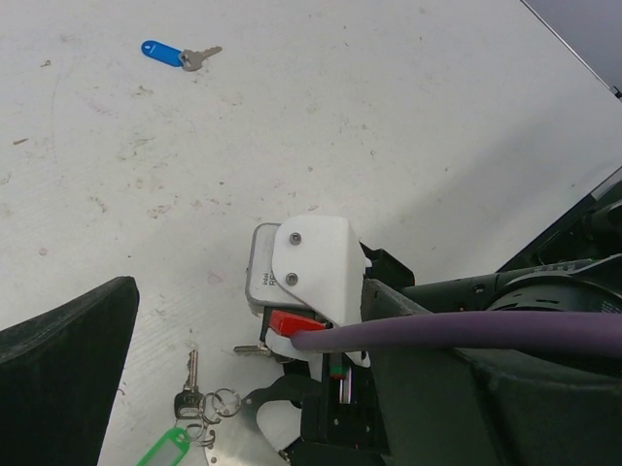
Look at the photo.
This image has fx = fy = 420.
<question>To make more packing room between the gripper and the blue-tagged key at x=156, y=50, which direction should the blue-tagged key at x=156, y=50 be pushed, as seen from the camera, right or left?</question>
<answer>left</answer>
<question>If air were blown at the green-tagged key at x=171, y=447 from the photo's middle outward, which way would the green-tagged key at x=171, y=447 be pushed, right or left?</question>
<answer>left</answer>
